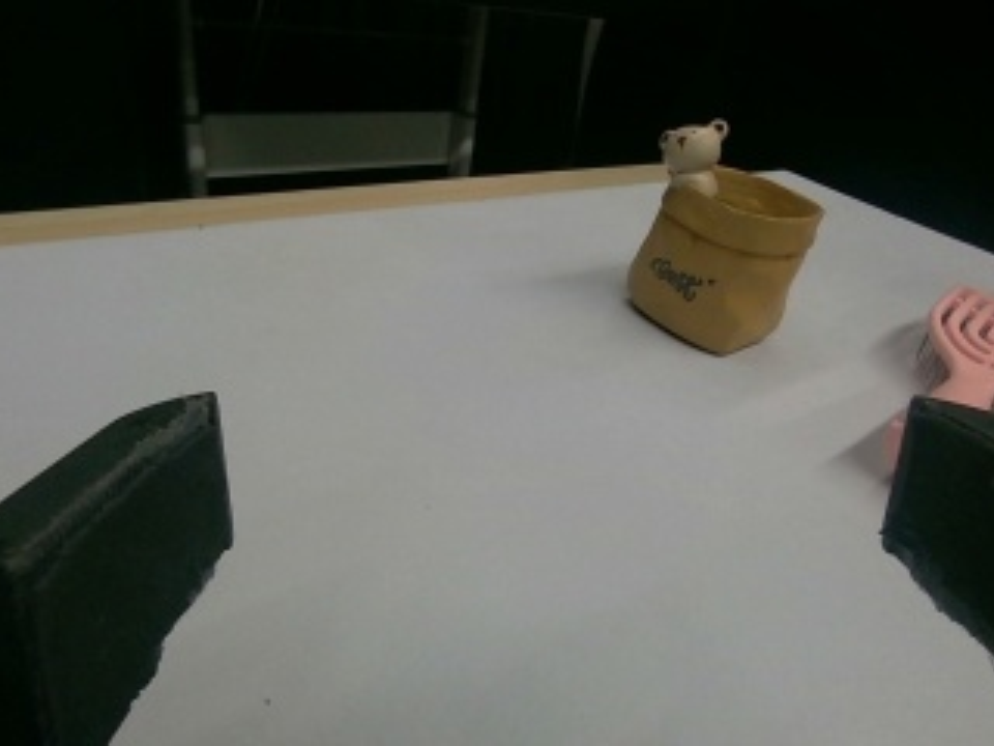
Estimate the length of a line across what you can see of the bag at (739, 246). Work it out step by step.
Actual size ≈ 7.4 cm
Endpoints: (659, 212), (797, 271)
Size in pixels = sqrt((797 - 659)^2 + (271 - 212)^2) = 150 px
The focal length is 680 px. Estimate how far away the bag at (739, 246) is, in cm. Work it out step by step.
Distance from the camera = focal length * actual size / size in pixels = 680 * 7.4 / 150 = 33.5 cm
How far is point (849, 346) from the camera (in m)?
0.39
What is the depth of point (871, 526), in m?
0.26
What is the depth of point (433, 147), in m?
1.95
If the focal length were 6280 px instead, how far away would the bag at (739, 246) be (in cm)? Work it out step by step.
Distance from the camera = focal length * actual size / size in pixels = 6280 * 7.4 / 150 = 309.8 cm
